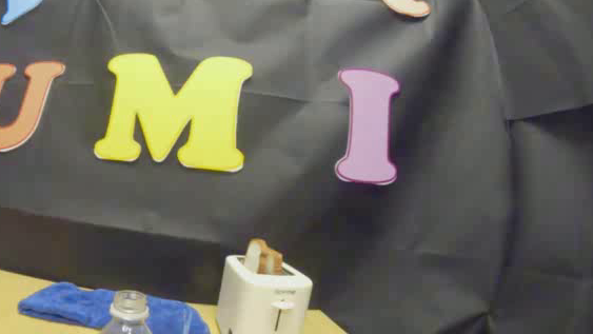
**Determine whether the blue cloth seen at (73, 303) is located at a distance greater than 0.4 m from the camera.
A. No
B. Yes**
B

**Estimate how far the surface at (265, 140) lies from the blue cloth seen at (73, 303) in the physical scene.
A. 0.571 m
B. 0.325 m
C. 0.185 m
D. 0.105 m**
A

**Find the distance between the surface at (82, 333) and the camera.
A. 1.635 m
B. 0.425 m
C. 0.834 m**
B

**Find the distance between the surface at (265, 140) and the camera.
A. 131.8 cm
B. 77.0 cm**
B

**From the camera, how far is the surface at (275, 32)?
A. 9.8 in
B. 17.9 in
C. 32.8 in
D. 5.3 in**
C

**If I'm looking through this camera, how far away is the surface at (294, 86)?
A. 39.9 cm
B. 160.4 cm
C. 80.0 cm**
C

